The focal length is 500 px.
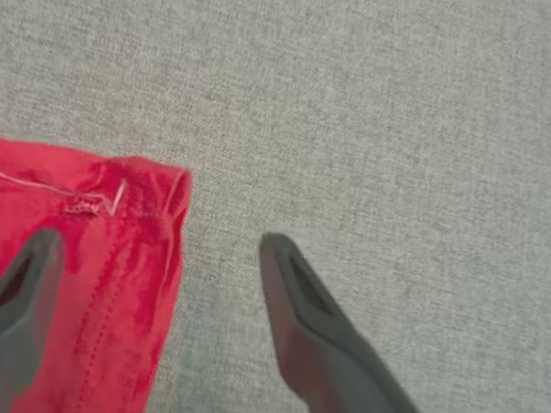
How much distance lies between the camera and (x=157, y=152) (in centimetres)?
14.6

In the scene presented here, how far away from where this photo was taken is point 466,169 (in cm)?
19.5

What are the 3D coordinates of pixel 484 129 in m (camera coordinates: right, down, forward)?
(0.072, -0.028, 0.202)

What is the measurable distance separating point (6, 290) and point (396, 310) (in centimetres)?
12.5

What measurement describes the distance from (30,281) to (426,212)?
5.42 inches

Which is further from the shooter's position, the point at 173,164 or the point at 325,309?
the point at 173,164

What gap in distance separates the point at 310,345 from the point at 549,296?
0.480ft

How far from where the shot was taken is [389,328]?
17.0 centimetres

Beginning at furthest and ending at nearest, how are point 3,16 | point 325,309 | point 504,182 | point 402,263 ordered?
point 504,182 → point 402,263 → point 3,16 → point 325,309

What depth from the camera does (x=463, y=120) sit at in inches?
7.82

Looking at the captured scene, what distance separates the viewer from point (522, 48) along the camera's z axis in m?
0.219

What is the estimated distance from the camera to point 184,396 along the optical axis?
139mm

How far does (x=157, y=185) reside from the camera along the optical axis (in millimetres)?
134

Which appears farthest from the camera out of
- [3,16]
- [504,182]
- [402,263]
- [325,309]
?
[504,182]

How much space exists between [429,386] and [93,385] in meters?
0.106

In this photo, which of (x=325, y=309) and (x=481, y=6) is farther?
(x=481, y=6)

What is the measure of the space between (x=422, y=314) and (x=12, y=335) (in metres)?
0.136

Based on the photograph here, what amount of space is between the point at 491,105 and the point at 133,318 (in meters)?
0.152

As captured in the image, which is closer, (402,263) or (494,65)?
(402,263)

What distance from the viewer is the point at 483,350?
0.604 ft

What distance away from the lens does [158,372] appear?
0.448 feet

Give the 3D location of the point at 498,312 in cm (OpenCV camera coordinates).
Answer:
(7.2, 3.6, 18.9)

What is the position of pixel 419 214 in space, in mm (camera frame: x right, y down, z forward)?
(46, 2, 182)
